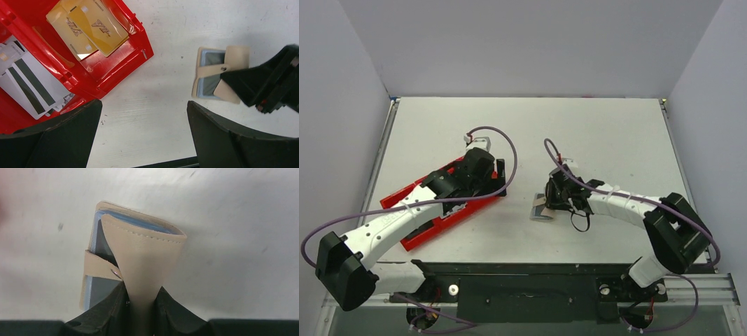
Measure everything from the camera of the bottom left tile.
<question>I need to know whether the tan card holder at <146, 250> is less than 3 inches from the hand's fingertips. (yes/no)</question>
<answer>Yes.</answer>
